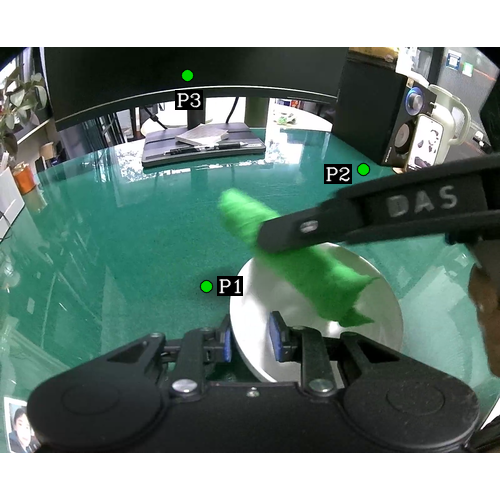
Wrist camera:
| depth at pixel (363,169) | 15.8in. |
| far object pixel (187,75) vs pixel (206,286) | Pixel (187,75). |
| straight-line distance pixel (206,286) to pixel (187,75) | 12.9in. |
